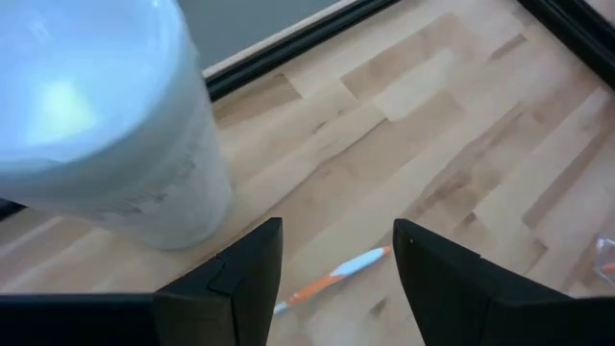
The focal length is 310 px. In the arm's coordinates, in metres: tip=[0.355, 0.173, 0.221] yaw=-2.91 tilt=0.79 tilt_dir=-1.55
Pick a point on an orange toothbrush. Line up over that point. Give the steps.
Orange toothbrush: pixel (331, 279)
Where the gripper would land: (279, 283)
Offset right in the image ≈ 0.049 m
Offset up in the image ≈ 0.004 m
Image right, in the arm's axes = (cos(yaw), sin(yaw)) = (cos(-2.91), sin(-2.91)) = (-0.973, -0.230)
Image up, in the arm's axes = (-sin(yaw), cos(yaw)) = (0.230, -0.973)
Move = offset right × image right + offset up × image up = 0.049 × (-0.973, -0.230) + 0.004 × (0.230, -0.973) = (-0.047, -0.015) m
Goal = tip + move = (0.355, 0.173) + (-0.047, -0.015) = (0.308, 0.158) m
Length of the move = √((-0.047)² + (-0.015)²) = 0.049 m
Already lined up (within 0.02 m)? 0.049 ≥ 0.02, so no
